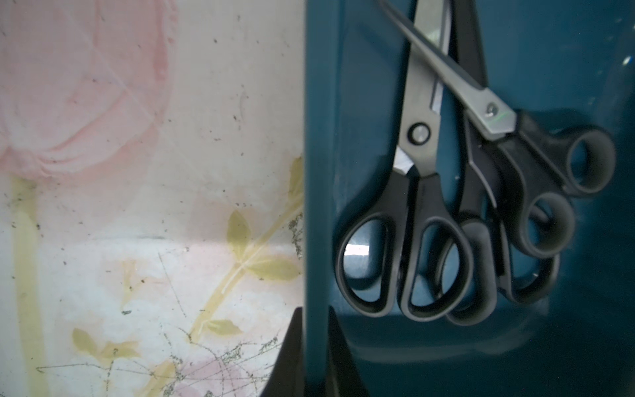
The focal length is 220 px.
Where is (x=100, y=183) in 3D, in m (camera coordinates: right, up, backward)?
(-0.105, 0.005, -0.109)

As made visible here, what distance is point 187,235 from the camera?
0.12 metres

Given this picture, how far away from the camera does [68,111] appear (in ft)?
0.33

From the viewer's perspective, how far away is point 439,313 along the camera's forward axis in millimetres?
121

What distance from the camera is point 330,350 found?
0.07 meters

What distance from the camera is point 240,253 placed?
0.12 meters

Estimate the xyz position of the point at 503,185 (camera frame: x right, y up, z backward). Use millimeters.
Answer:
(93, 4, -109)

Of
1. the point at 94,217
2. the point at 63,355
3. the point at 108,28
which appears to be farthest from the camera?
the point at 63,355

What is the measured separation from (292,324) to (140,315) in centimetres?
10.8

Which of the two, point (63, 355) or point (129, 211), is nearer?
point (129, 211)

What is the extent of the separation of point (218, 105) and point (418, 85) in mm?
91

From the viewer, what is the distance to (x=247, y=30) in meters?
0.10

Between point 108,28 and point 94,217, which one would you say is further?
point 94,217

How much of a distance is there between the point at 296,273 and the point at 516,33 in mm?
151

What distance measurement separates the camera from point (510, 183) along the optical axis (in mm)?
106

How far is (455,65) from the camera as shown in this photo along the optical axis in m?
0.09

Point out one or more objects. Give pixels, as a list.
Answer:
- storage box (319, 154)

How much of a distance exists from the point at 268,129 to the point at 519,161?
0.11 metres
